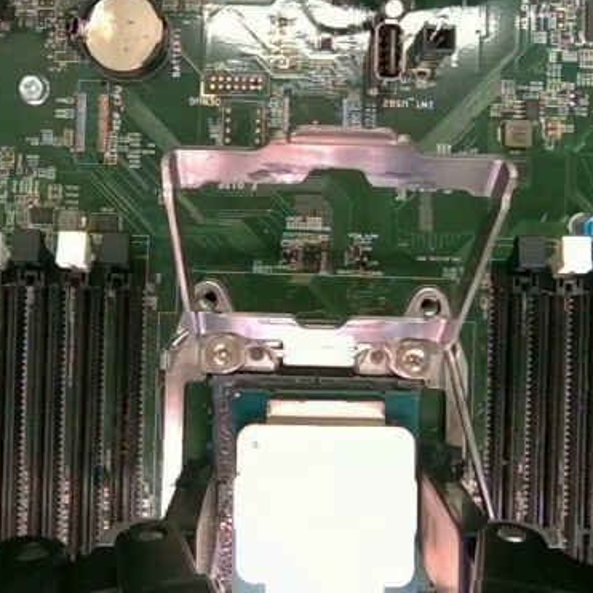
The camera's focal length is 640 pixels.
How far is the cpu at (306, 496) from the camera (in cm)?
15.1
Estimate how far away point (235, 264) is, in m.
0.162
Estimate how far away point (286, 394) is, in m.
0.156
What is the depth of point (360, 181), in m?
0.162
